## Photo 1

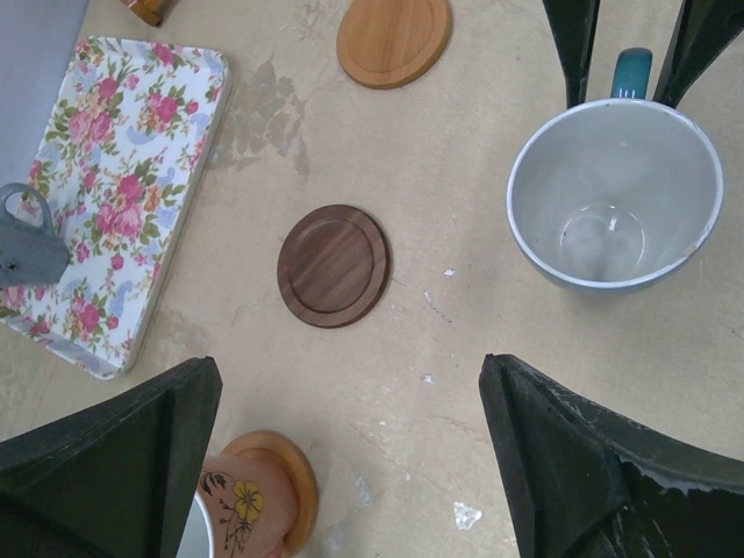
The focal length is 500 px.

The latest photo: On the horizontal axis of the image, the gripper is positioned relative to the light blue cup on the left.
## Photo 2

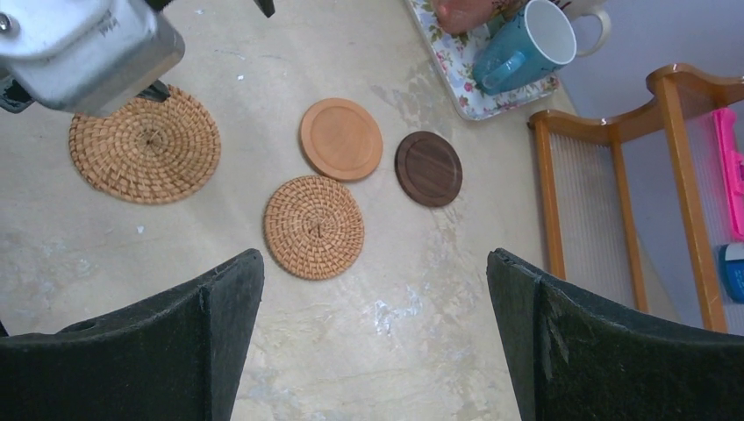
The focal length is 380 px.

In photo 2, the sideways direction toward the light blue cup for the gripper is right.
